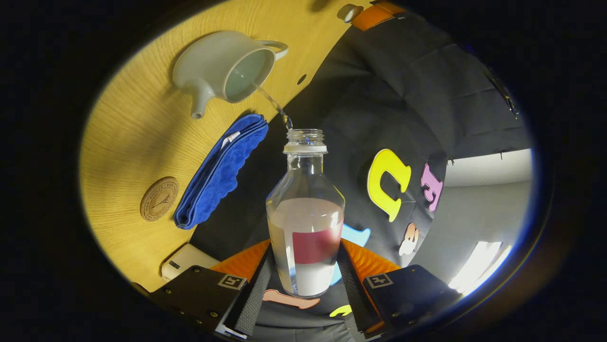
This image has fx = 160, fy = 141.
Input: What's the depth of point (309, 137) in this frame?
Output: 8.3 cm
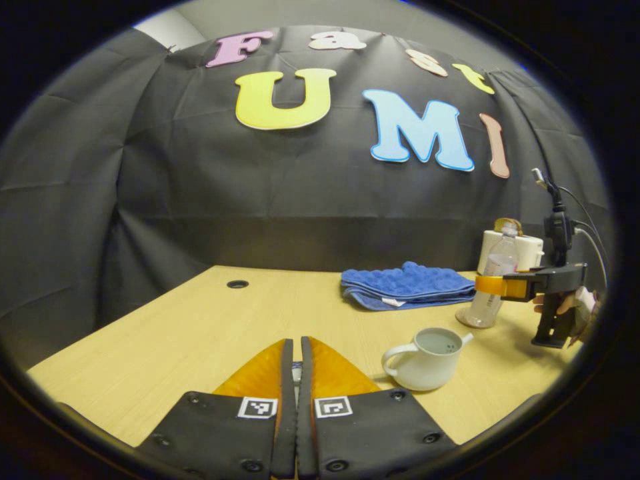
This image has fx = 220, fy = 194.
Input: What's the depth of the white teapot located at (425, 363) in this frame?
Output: 15.9 cm
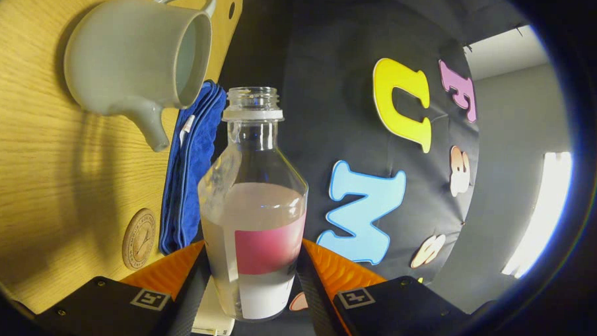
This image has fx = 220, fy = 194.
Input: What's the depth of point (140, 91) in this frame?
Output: 5.6 cm
